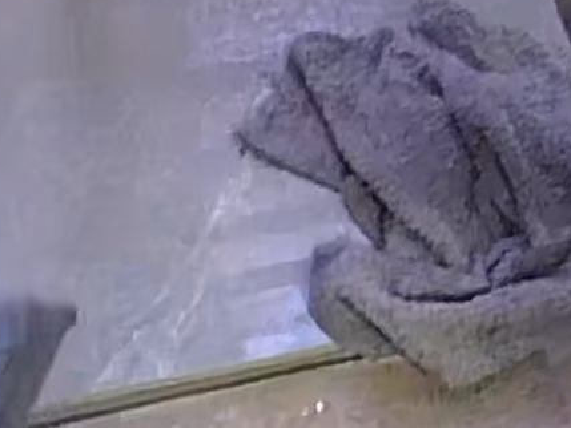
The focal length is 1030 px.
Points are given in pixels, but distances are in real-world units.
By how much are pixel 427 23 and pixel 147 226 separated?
0.20 metres

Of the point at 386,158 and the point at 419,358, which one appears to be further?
the point at 386,158

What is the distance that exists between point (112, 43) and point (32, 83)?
50 millimetres

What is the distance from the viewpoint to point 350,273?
19.83 inches

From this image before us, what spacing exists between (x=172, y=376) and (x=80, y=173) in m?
0.13

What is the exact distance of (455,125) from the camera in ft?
1.74

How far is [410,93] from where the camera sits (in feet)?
1.81

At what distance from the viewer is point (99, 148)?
0.59m

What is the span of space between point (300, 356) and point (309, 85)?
0.16 metres

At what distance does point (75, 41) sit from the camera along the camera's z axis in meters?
0.64

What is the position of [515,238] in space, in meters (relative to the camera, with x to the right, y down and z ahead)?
(0.114, 0.012, 0.501)

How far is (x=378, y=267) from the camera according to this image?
1.653 ft

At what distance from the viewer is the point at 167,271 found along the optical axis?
1.784 ft

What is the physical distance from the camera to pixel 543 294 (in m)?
0.48

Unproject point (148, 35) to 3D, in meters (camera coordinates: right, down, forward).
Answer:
(-0.080, -0.107, 0.631)

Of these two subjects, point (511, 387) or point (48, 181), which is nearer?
point (511, 387)

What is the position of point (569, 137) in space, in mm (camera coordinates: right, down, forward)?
(146, -39, 517)

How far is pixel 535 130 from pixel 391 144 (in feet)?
0.25

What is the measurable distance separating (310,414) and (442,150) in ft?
0.48

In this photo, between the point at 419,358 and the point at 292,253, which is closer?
the point at 419,358

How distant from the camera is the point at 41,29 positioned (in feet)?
2.12
